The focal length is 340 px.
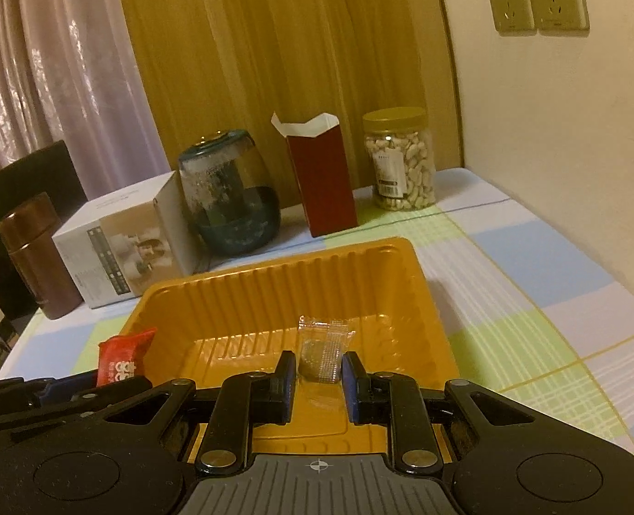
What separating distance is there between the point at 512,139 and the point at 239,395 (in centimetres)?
48.9

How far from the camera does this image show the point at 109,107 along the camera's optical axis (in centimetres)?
113.6

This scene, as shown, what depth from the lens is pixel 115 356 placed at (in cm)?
17.4

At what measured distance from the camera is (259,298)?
1.054ft

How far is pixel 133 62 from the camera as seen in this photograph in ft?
3.539

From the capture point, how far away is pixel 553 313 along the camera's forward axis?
25.7 centimetres

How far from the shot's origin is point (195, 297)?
0.327 meters

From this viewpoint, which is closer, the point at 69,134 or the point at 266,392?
the point at 266,392

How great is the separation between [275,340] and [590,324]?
0.976ft

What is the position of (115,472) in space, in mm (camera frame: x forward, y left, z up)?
(45, 36, -38)

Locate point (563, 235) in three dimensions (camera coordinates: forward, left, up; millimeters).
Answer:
(352, -310, 32)

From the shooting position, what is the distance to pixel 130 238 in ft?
1.326

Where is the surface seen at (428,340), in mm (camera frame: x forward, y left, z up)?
(198, -68, -50)

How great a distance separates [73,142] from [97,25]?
53.3 cm

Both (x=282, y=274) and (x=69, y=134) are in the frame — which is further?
(x=69, y=134)

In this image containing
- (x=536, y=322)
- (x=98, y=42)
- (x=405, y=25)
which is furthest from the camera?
(x=98, y=42)

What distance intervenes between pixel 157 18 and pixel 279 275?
45.0 cm

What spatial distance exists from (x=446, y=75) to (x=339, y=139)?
269 mm

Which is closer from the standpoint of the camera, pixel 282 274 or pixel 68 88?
pixel 282 274

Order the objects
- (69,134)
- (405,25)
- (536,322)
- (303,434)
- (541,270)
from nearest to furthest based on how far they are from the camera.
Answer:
(303,434)
(536,322)
(541,270)
(405,25)
(69,134)

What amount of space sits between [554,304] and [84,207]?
0.651m

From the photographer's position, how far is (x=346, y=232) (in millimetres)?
463

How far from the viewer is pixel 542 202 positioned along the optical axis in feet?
1.264
